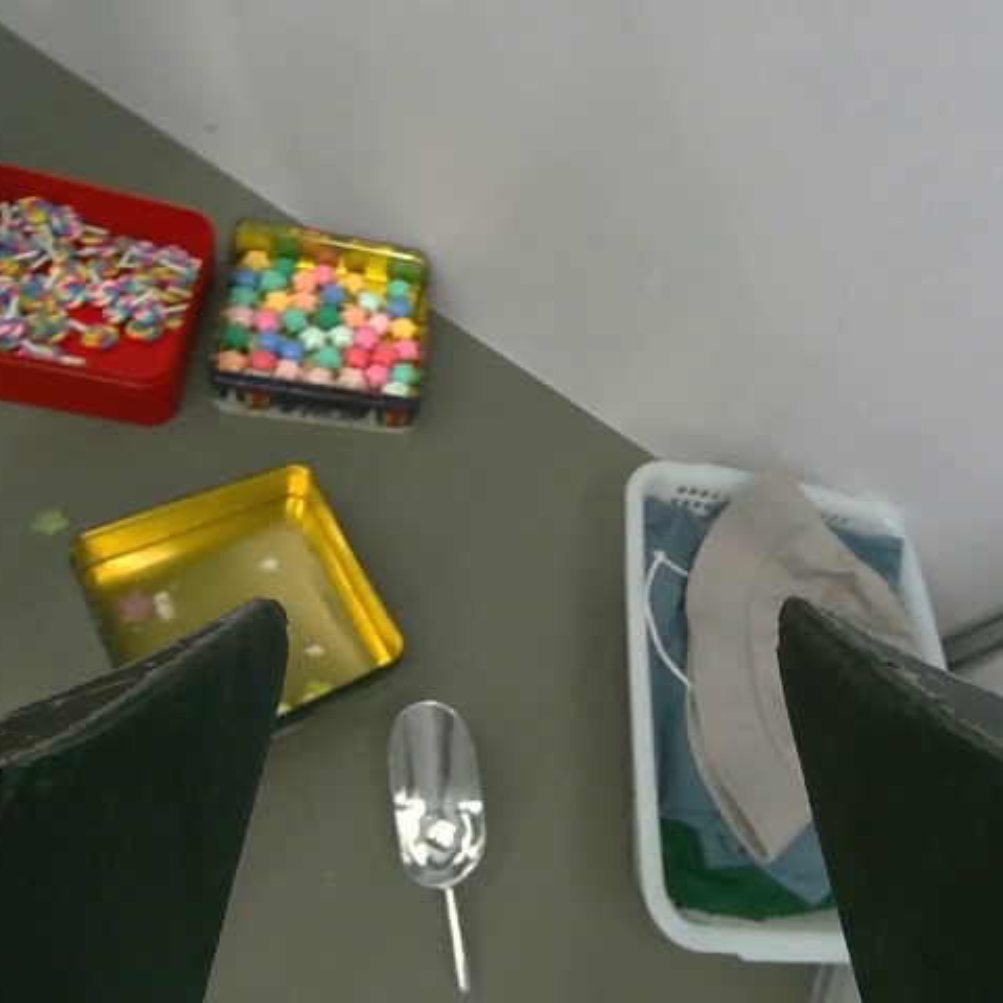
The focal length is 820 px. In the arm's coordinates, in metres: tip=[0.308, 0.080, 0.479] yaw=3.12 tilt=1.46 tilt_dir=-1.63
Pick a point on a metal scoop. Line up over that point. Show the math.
Metal scoop: pixel (431, 753)
Where the gripper would land: (291, 920)
Offset right in the picture ≈ 0.069 m
Offset up in the picture ≈ 0.097 m
Picture right, in the arm's axes = (cos(yaw), sin(yaw)) = (cos(3.12), sin(3.12)) = (-1.000, 0.022)
Picture up, in the arm's axes = (-sin(yaw), cos(yaw)) = (-0.022, -1.000)
Move = offset right · picture right + offset up · picture up = 0.069 · (-1.000, 0.022) + 0.097 · (-0.022, -1.000) = (-0.071, -0.095) m
New position = tip + move = (0.308, 0.080) + (-0.071, -0.095) = (0.237, -0.015) m
Distance to move = √((-0.071)² + (-0.095)²) = 0.119 m
Lined up already (within 0.02 m)? 0.119 ≥ 0.02, so no
